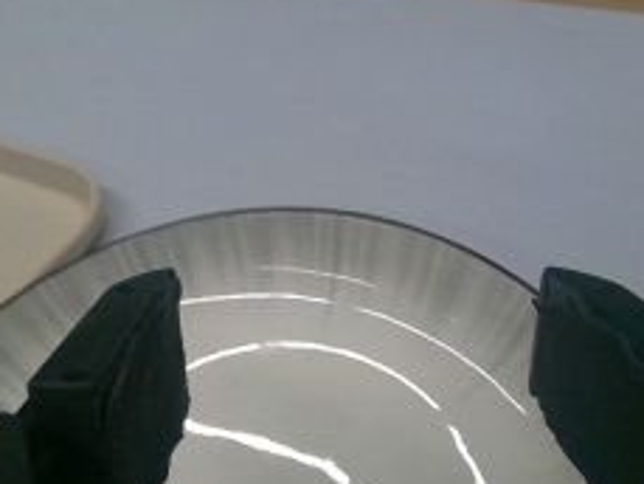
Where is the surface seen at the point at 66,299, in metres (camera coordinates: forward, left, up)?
(0.176, 0.075, -0.017)

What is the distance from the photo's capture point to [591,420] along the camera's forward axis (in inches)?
3.30

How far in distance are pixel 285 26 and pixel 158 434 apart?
303 mm

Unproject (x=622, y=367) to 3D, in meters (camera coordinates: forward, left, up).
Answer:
(0.077, -0.038, -0.016)

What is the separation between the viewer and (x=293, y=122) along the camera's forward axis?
0.280 meters

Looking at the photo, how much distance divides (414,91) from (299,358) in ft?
0.516

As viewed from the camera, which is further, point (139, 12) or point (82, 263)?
point (139, 12)

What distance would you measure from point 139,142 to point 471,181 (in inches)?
5.80

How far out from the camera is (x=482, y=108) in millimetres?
275

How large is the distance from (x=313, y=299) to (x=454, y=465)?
0.204 ft

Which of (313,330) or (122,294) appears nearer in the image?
(122,294)

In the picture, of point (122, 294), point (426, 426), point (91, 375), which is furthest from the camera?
point (426, 426)

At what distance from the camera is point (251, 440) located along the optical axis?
0.552 feet

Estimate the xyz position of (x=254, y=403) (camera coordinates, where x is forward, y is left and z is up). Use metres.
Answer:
(0.176, 0.020, -0.047)

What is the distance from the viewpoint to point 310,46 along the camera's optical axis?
0.328 meters

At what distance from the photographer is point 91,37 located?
14.17 inches

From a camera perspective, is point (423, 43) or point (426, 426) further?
point (423, 43)

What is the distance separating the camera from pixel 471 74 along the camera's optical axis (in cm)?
29.6

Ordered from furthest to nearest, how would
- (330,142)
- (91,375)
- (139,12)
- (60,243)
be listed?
1. (139,12)
2. (330,142)
3. (60,243)
4. (91,375)

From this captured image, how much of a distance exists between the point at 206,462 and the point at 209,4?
29.8 cm

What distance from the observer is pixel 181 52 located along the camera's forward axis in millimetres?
337

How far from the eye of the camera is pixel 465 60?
30.6 centimetres

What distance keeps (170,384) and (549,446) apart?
100 mm
